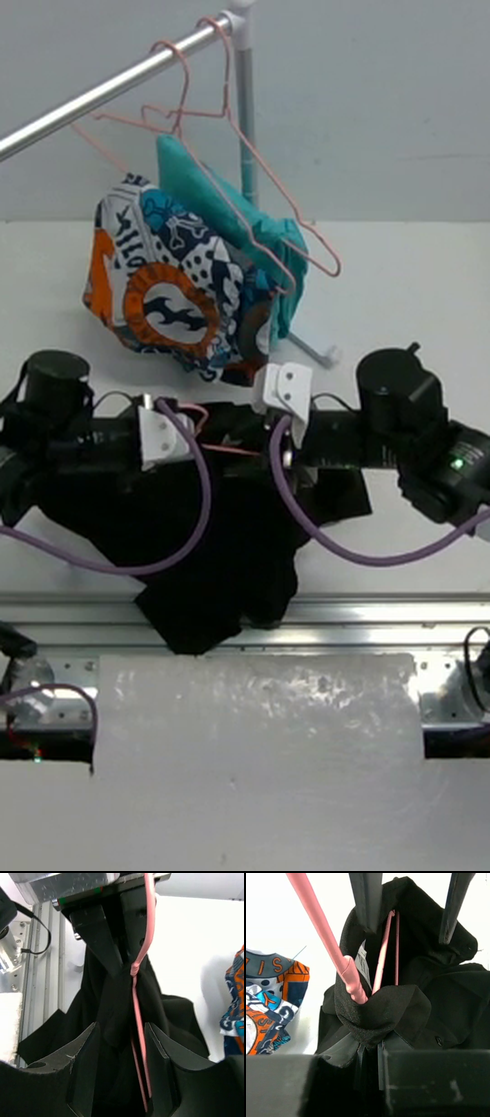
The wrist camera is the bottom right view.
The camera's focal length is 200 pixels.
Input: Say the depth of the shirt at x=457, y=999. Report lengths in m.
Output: 0.280 meters.
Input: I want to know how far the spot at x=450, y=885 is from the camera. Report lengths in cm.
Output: 7.7 centimeters.
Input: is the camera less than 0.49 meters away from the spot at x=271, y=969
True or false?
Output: True.
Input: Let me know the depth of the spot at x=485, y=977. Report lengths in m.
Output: 0.278 meters.
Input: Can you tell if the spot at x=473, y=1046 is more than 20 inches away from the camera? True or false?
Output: False.
